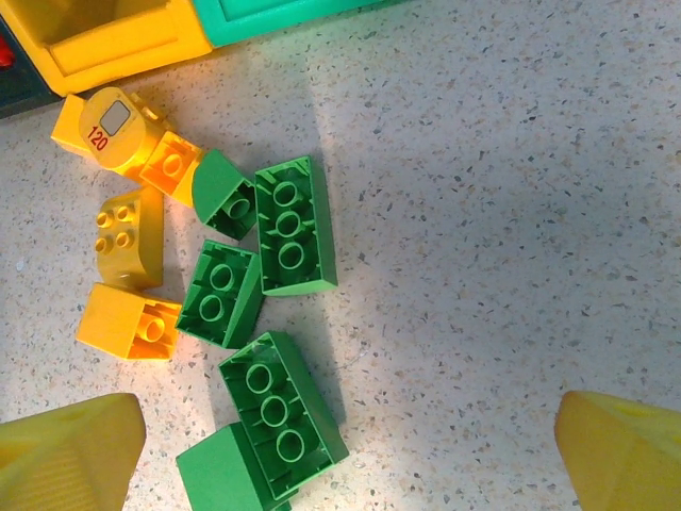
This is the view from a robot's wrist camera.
How far back from the lens is point (659,338)?
A. 158 mm B. 300 mm
A
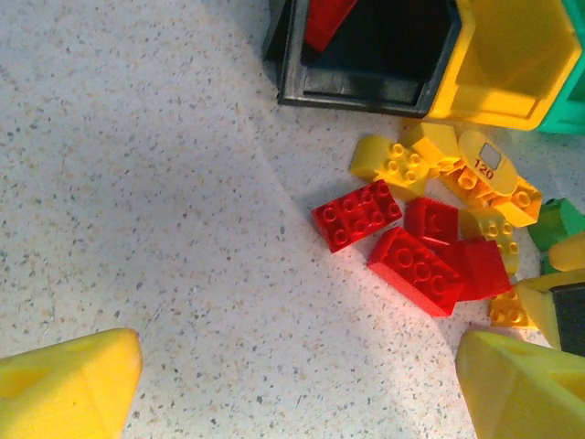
How far back from the lens is point (265,397)?
A. 49 mm B. 210 mm C. 101 mm D. 24 mm
B
